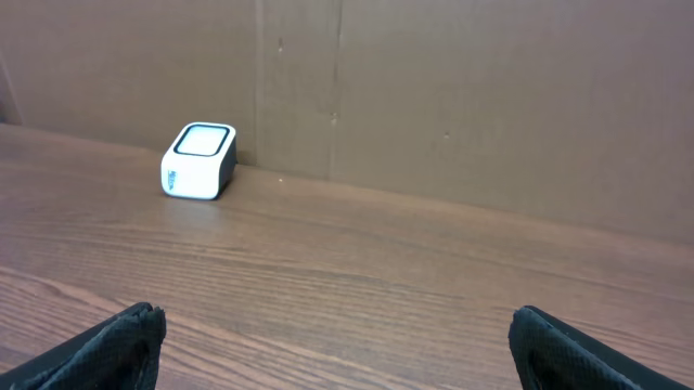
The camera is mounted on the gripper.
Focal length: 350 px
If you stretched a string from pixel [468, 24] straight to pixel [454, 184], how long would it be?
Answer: 25.5 cm
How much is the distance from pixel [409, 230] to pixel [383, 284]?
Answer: 13.9 cm
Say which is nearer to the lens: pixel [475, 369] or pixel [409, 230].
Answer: pixel [475, 369]
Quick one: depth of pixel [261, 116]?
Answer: 65.2 cm
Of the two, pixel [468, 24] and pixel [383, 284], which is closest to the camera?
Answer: pixel [383, 284]
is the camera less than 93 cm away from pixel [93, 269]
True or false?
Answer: true
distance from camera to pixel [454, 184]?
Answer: 61.7 cm
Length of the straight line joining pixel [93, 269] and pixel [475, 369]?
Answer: 40.4 cm
